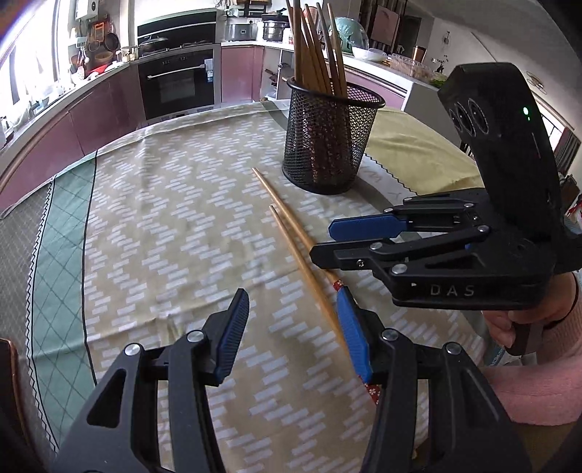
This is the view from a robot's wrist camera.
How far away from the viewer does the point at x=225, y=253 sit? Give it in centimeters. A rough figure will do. 16 cm
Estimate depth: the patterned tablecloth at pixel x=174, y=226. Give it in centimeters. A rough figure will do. 17 cm
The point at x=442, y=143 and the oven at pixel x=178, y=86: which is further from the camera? the oven at pixel x=178, y=86
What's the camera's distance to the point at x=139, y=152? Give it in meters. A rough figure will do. 0.22 m
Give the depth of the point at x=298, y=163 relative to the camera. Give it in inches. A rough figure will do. 8 in
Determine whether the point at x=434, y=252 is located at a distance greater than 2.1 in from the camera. yes
